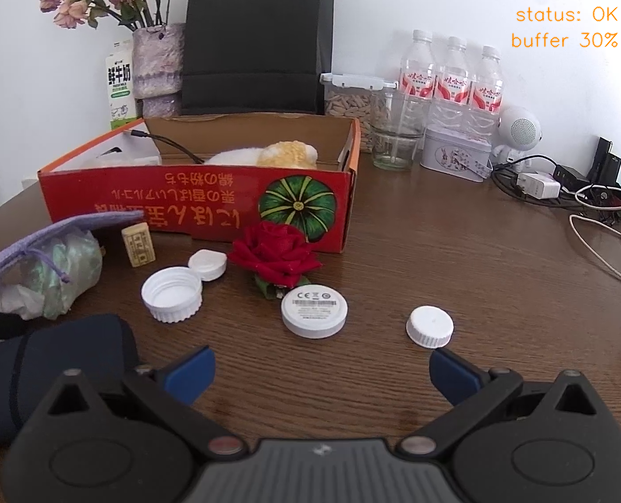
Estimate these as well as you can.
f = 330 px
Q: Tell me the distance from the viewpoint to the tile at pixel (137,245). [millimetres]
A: 239 millimeters.
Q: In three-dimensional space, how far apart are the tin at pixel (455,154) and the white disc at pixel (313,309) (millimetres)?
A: 383 millimeters.
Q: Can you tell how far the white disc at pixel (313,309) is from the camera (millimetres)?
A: 202 millimeters.
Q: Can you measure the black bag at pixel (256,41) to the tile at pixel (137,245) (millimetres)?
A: 412 millimeters.
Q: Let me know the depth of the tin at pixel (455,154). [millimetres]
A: 455 millimeters.
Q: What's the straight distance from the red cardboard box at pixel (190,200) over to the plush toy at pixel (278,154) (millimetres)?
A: 95 millimeters.
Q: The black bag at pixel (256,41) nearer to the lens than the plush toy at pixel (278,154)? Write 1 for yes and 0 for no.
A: 0
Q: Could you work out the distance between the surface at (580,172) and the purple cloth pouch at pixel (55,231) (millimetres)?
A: 826 millimeters.
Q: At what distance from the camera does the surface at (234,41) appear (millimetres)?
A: 467 millimeters.
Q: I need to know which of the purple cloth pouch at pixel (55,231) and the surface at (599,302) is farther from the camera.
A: The surface at (599,302).
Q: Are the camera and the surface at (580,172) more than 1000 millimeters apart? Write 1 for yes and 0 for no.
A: 0
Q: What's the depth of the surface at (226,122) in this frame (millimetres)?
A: 440 millimeters.
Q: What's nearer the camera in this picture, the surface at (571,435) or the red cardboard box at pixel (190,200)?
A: The surface at (571,435).
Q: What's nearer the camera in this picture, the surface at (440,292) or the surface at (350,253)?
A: The surface at (440,292).
